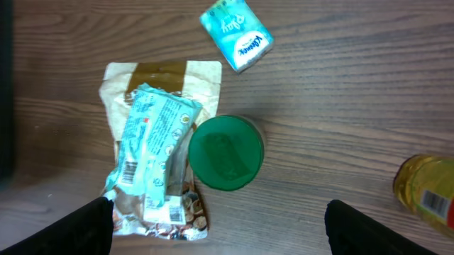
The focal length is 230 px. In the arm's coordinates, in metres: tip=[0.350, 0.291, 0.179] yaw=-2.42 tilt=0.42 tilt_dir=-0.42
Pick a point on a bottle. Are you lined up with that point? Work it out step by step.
Bottle: at (424, 177)
Going straight down, the gripper lands at: (248, 162)
Gap right in the picture ~ 0.157 m
Gap up in the picture ~ -0.015 m
Picture right, in the arm's axes = (cos(yaw), sin(yaw)) = (cos(-2.42), sin(-2.42)) = (-0.751, -0.661)
Picture up, in the arm's axes = (-sin(yaw), cos(yaw)) = (0.661, -0.751)
Move = gap right * picture right + gap up * picture up = 0.157 * (-0.751, -0.661) + (-0.015) * (0.661, -0.751) = (-0.128, -0.093) m
New position = tip + move = (0.350, 0.291) + (-0.128, -0.093) = (0.222, 0.198) m
Distance to move = sqrt((-0.128)**2 + (-0.093)**2) = 0.158 m
Lined up (within 0.02 m)? 0.158 >= 0.02, so no
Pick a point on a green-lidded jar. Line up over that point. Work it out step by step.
Green-lidded jar: at (225, 156)
Going straight down, the gripper lands at: (248, 162)
Gap right in the picture ~ -0.019 m
Gap up in the picture ~ 0.005 m
Picture right, in the arm's axes = (cos(yaw), sin(yaw)) = (cos(-2.42), sin(-2.42)) = (-0.751, -0.661)
Picture up, in the arm's axes = (-sin(yaw), cos(yaw)) = (0.661, -0.751)
Move = gap right * picture right + gap up * picture up = -0.019 * (-0.751, -0.661) + 0.005 * (0.661, -0.751) = (0.018, 0.009) m
New position = tip + move = (0.350, 0.291) + (0.018, 0.009) = (0.368, 0.300) m
Distance to move = sqrt(0.018**2 + 0.009**2) = 0.02012 m
Lined up before the move (within 0.02 m)? 0.02012 >= 0.02, so no
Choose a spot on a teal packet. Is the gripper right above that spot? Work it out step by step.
Teal packet: at (240, 35)
Going straight down, the gripper lands at: (248, 162)
Gap right in the picture ~ -0.015 m
Gap up in the picture ~ 0.127 m
Picture right, in the arm's axes = (cos(yaw), sin(yaw)) = (cos(-2.42), sin(-2.42)) = (-0.751, -0.661)
Picture up, in the arm's axes = (-sin(yaw), cos(yaw)) = (0.661, -0.751)
Move = gap right * picture right + gap up * picture up = -0.015 * (-0.751, -0.661) + 0.127 * (0.661, -0.751) = (0.095, -0.085) m
New position = tip + move = (0.350, 0.291) + (0.095, -0.085) = (0.445, 0.206) m
Distance to move = sqrt(0.095**2 + (-0.085)**2) = 0.127 m
Lined up (within 0.02 m)? 0.127 >= 0.02, so no
